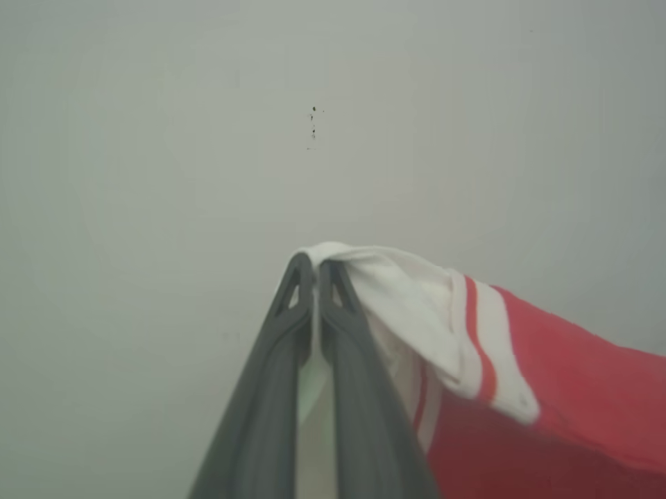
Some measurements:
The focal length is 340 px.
Q: distance between the spot at column 26, row 398 and the spot at column 511, row 194 in cm? Roughly is fine.
A: Straight-line distance, the spot at column 26, row 398 to the spot at column 511, row 194: 67 centimetres.
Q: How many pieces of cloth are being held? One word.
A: One
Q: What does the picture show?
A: A dark gripper is holding a red and white cloth in front of a plain pale surface.
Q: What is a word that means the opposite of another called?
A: It is called an antonym.
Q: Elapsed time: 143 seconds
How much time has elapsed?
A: 143 seconds have elapsed.
Q: Can you estimate how far the spot at column 549, row 213 is from the plain pale wall at column 93, row 138 in cm? Roughly is fine.
A: In the real scene, the plain pale wall at column 93, row 138 and the spot at column 549, row 213 are separated by 58 centimetres, point to point.
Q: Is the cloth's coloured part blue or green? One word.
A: Red
Q: Calculate the distance from the spot at column 243, row 38 to the spot at column 312, row 59. (Unit: cm) Roughly is fine.
A: As the crow flies, the spot at column 243, row 38 to the spot at column 312, row 59 is 7 centimetres.
Q: For the spot at column 243, row 38 and the spot at column 26, row 398, which is farther from the camera?
A: In terms of distance to the camera, between the spot at column 243, row 38 and the spot at column 26, row 398 the larger belongs to the spot at column 26, row 398.
